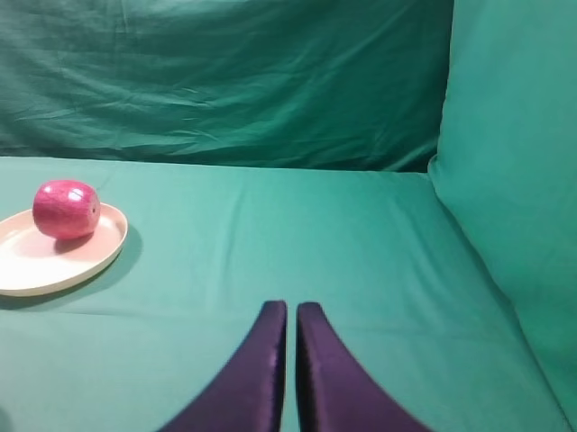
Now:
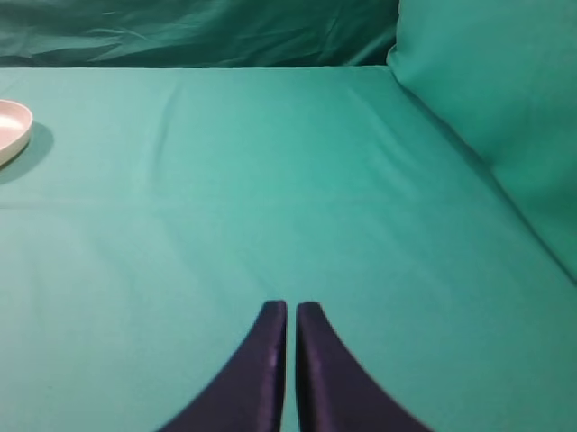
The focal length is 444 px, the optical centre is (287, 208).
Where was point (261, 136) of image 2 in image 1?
[311, 249]
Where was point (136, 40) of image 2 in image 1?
[209, 141]
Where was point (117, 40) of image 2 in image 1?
[193, 139]
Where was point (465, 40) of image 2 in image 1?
[493, 192]
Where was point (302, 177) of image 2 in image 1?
[345, 299]
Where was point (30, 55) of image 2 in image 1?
[121, 148]
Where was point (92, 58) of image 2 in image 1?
[171, 153]
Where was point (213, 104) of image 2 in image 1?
[272, 211]
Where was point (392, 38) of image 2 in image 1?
[433, 148]
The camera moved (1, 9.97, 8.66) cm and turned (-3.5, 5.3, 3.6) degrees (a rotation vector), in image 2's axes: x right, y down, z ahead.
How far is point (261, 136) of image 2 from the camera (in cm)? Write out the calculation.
Same point in image 1: (311, 249)
Lens distortion: small
Corrected for the turn = (311, 249) rotated by (3.5, -5.3, -3.6) degrees = (272, 221)
Parallax in y = 221 - 136 = 85 px
Pixels from centre = 221 - 208 = 13 px
Depth = (focal length * move down - pixels from centre * move ahead) / parallax = (444 * 9.97 - 13 * 8.66) / 85 = (4426.68 - 112.58) / 85 = 4314.1 / 85 = 50.8 cm
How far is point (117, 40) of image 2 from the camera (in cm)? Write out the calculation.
Same point in image 1: (193, 139)
Lens distortion: small
Corrected for the turn = (193, 139) rotated by (3.5, -5.3, -3.6) degrees = (143, 116)
Parallax in y = 116 - 40 = 76 px
Pixels from centre = 116 - 208 = -92 px
Depth = (focal length * move down - pixels from centre * move ahead) / parallax = (444 * 9.97 - (-92) * 8.66) / 76 = (4426.68 - (-796.72)) / 76 = 5223.4 / 76 = 68.7 cm
